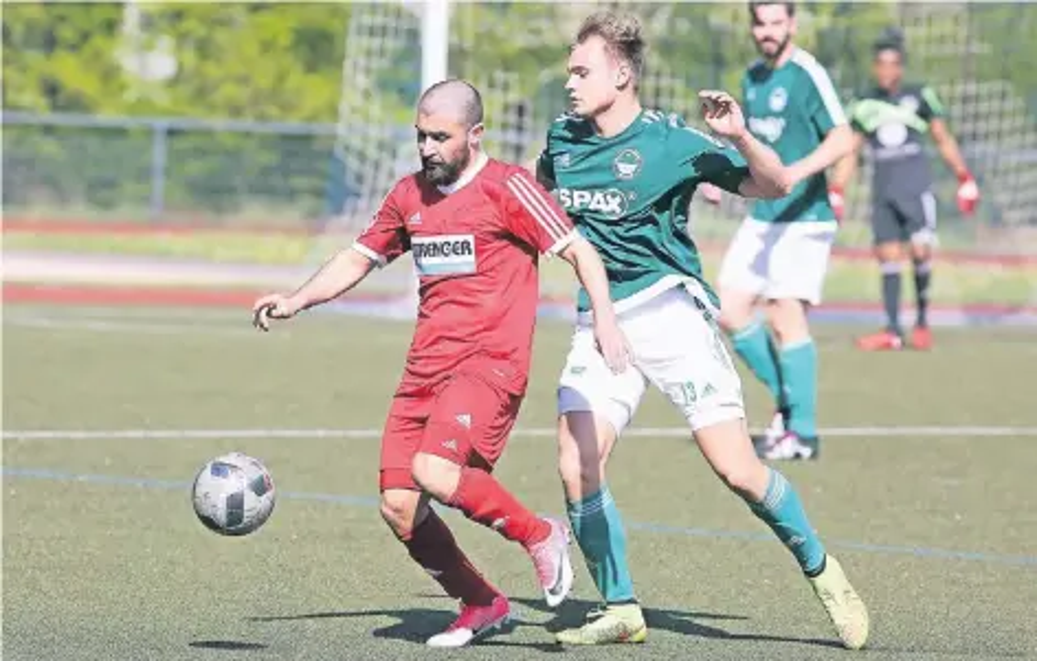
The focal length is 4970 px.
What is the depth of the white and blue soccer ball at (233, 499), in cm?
1526.6
